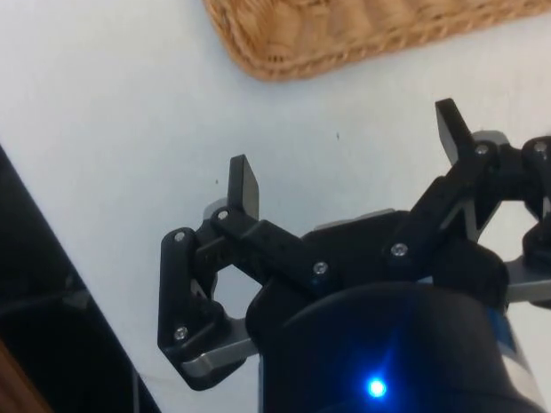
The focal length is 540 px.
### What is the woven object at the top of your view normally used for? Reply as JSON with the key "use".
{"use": "holding or carrying small items such as bread or fruit"}

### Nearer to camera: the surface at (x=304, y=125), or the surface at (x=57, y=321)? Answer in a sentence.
The nearer one is the surface at (x=304, y=125).

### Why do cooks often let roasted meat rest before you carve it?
Resting lets the juices settle back through the meat, so less runs out when it is cut.

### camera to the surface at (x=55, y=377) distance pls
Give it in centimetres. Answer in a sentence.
I'd estimate 181.9 cm.

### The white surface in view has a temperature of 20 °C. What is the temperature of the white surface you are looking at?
20 °C

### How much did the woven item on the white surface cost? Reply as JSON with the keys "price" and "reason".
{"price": null, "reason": "I can't tell the price from the photo"}

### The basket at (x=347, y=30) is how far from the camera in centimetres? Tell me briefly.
Somewhere near 34.0 cm.

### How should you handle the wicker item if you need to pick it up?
Grip its rim gently but firmly and keep it level so the weave isn't crushed and nothing falls out.

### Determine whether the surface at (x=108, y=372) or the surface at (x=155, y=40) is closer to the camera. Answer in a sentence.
Pretty sure it's the surface at (x=155, y=40).

